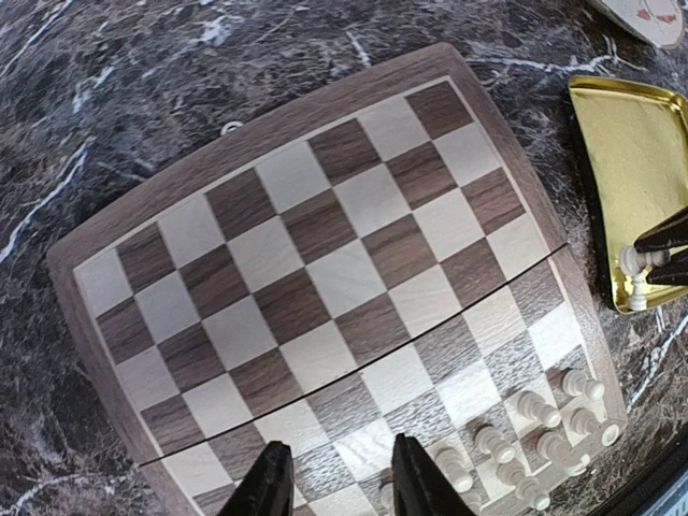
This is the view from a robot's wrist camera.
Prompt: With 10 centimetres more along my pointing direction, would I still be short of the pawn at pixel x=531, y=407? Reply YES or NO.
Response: NO.

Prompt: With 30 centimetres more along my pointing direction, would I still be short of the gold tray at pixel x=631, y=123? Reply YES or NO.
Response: NO.

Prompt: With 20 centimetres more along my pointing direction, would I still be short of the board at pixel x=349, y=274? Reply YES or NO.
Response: NO.

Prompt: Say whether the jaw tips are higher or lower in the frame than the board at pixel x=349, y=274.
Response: Lower.

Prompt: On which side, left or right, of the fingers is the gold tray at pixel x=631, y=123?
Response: Right.

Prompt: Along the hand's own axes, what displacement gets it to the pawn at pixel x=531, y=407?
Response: 0.105 metres right; 0.057 metres down; 0.061 metres forward.

